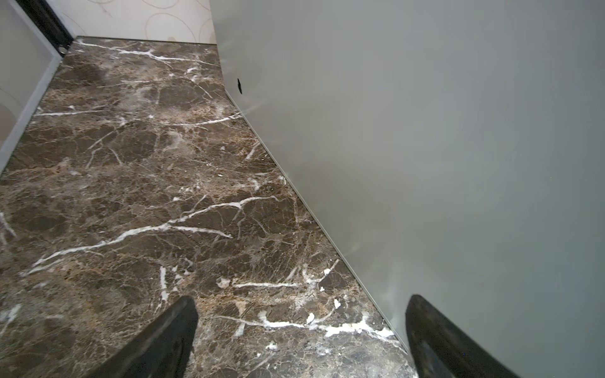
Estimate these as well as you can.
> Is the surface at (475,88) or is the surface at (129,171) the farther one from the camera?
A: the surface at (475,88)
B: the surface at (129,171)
B
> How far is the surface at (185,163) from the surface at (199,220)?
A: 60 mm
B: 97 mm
B
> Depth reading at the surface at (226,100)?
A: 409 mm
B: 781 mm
A
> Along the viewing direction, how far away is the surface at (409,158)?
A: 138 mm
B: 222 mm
A
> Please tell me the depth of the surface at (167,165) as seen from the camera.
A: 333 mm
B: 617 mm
A
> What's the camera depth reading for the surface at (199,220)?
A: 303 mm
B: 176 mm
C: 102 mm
A
